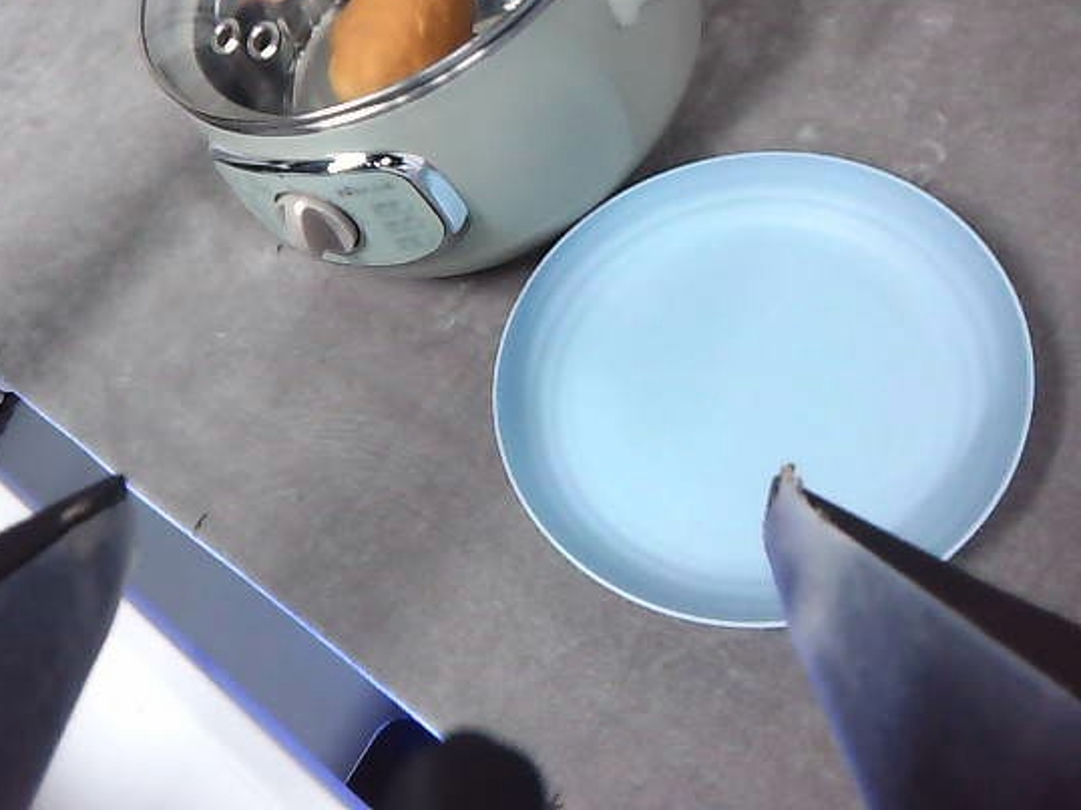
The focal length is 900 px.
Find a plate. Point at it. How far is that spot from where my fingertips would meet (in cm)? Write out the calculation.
Where the fingertips would meet: at (453, 499), depth ~ 13.4 cm
Plate: at (760, 376), depth ~ 36.9 cm
Forward = object depth - fingertip depth = 36.9 - 13.4 = 23.5 cm
Right of the fingertips ~ 12.5 cm
Down from the fingertips ~ -0.5 cm
Total distance = sqrt(forward**2 + right**2 + down**2) = sqrt(23.5**2 + 12.5**2 + (-0.5)**2) = 26.6 cm
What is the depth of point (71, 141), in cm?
65.8
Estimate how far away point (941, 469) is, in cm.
32.6
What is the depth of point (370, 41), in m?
0.413
